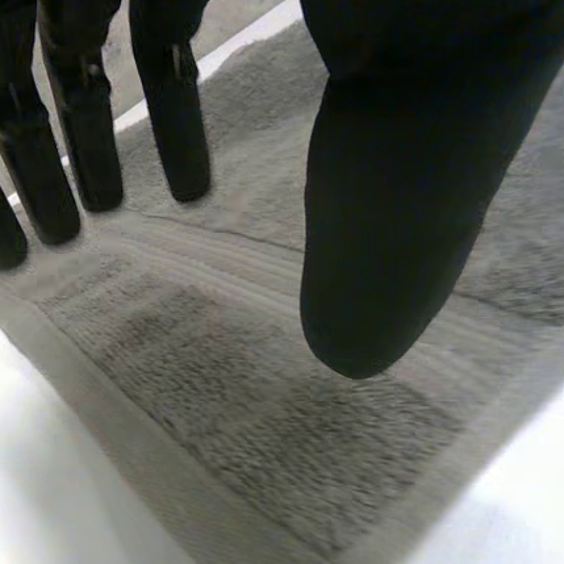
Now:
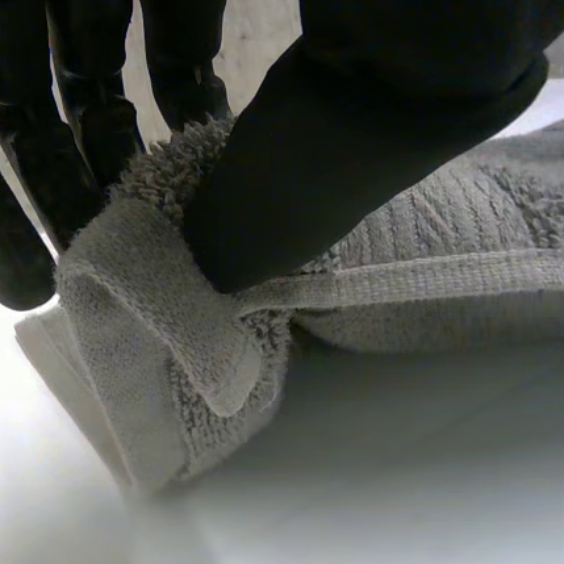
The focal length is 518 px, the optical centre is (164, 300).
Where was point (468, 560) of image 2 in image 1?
out of view
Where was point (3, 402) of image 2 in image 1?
out of view
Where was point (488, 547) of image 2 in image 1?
out of view
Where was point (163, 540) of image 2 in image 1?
out of view
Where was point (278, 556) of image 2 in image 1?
out of view
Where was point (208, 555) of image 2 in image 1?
out of view
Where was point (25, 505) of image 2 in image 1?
out of view
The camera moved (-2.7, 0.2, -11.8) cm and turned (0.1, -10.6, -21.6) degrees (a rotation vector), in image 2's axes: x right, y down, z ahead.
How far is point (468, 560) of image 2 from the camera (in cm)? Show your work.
Match in image 1: out of view, so can't triangulate
Estimated depth ≈ 16.0 cm
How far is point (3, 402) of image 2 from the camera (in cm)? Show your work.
Match in image 1: out of view, so can't triangulate
Estimated depth ≈ 31.2 cm
